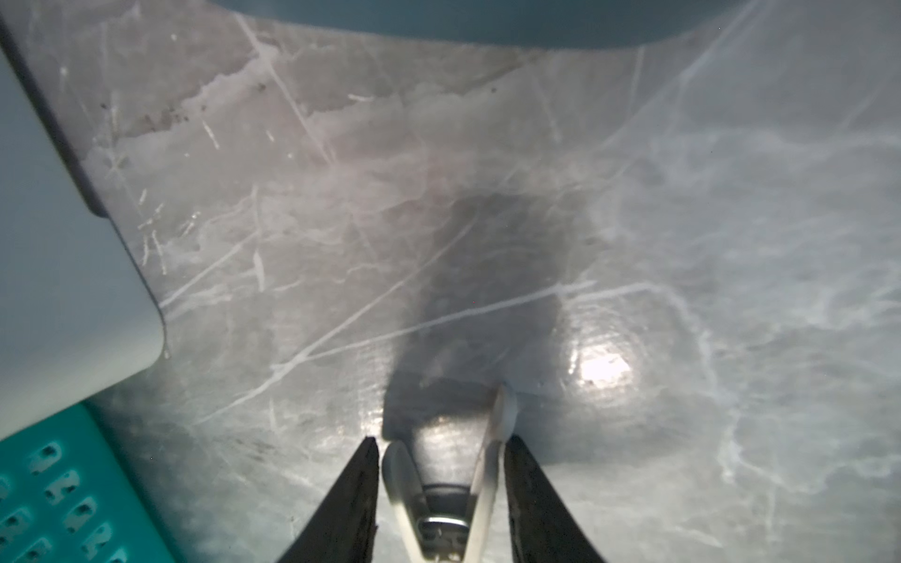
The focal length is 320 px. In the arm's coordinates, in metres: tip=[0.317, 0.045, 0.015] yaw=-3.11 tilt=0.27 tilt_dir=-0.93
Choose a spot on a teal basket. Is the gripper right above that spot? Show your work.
Teal basket: at (73, 514)
Where the gripper would land: (445, 442)
Error right in the picture ≈ -0.117 m
Error up in the picture ≈ -0.022 m
Picture right, in the arm's axes = (cos(yaw), sin(yaw)) = (cos(-3.11), sin(-3.11)) = (-1.000, -0.032)
Picture up, in the arm's axes = (-sin(yaw), cos(yaw)) = (0.032, -1.000)
Move = error right × picture right + error up × picture up = -0.117 × (-1.000, -0.032) + (-0.022) × (0.032, -1.000) = (0.116, 0.026) m
New position = tip + move = (0.317, 0.045) + (0.116, 0.026) = (0.433, 0.071) m
Length of the move = √(0.116² + 0.026²) = 0.119 m
Lined up (within 0.02 m)? 0.119 ≥ 0.02, so no
